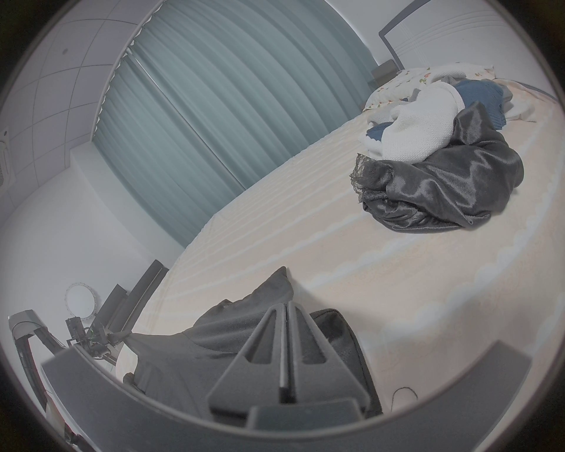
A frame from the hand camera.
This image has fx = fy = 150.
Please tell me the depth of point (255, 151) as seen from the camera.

~131.1cm.

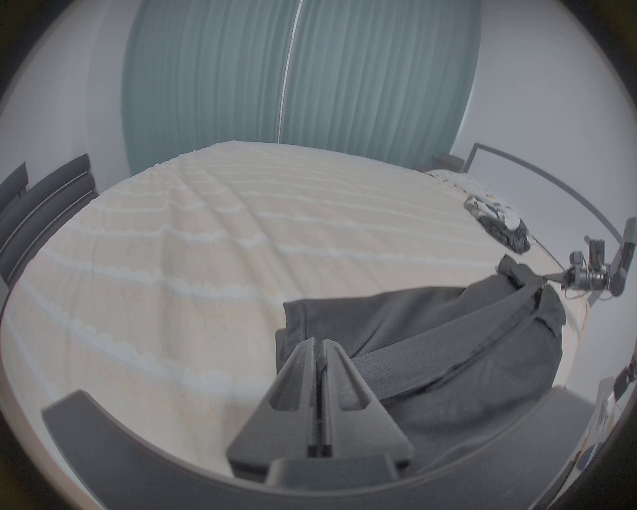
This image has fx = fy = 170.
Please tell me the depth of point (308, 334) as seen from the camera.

~12.2cm.

